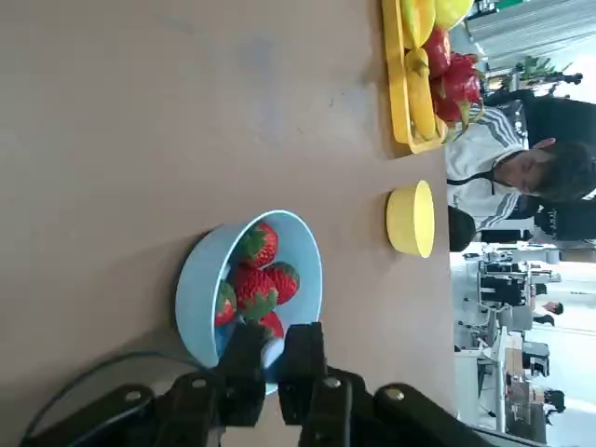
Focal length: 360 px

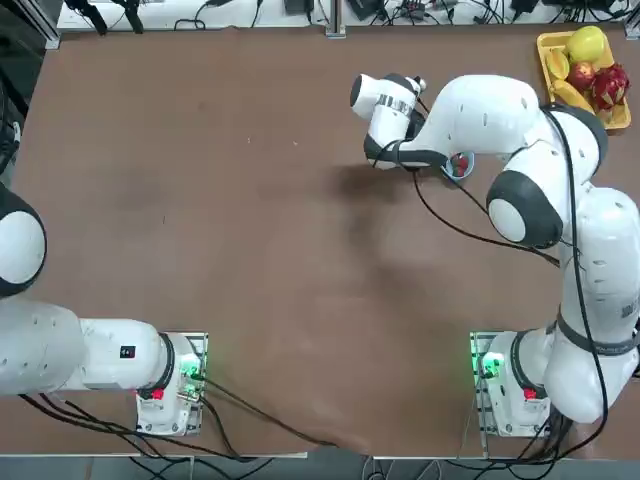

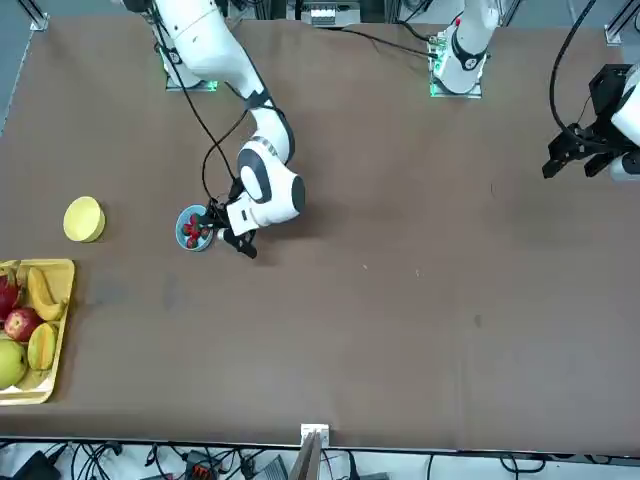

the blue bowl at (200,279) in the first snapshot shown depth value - 20.2 centimetres
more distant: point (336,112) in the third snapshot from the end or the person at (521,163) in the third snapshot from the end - the person at (521,163) in the third snapshot from the end
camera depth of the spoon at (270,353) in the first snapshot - 12.3 centimetres
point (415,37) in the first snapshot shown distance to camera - 53.2 centimetres
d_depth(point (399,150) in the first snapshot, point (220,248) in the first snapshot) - 39.4 centimetres
